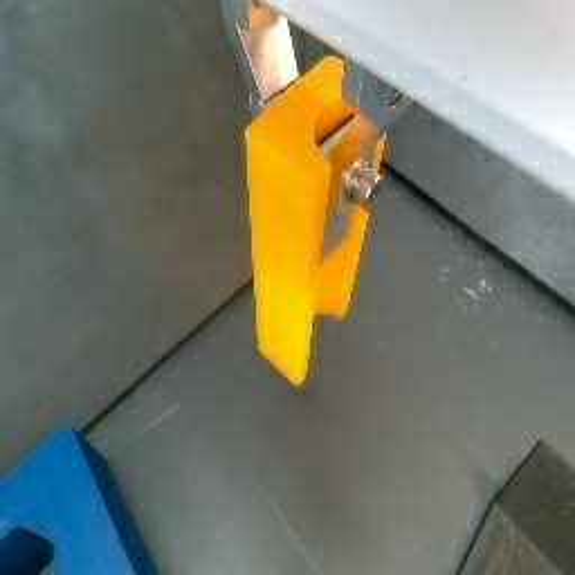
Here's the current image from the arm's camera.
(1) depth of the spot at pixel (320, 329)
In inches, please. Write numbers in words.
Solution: Eleven inches.
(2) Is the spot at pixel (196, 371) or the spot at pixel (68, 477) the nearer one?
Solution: The spot at pixel (68, 477).
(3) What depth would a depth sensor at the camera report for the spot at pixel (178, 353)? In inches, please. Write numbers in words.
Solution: Eleven inches.
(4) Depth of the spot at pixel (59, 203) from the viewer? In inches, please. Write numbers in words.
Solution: Nine inches.
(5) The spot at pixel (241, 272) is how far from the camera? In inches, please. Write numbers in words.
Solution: Eleven inches.
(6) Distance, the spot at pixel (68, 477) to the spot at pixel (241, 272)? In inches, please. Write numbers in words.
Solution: Six inches.
